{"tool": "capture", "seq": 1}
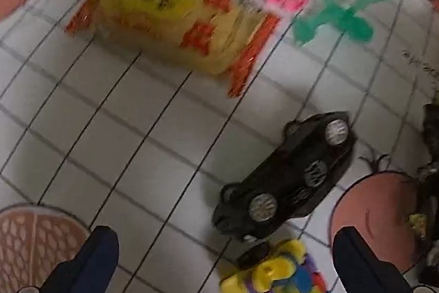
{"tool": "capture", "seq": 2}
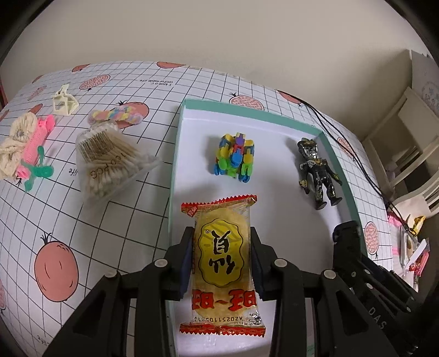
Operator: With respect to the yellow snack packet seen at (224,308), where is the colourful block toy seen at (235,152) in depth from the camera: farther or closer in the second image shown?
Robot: Farther.
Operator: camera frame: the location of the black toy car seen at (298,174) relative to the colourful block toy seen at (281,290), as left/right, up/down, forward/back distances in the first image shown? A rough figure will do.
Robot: Right by 1 cm; up by 4 cm; forward by 1 cm.
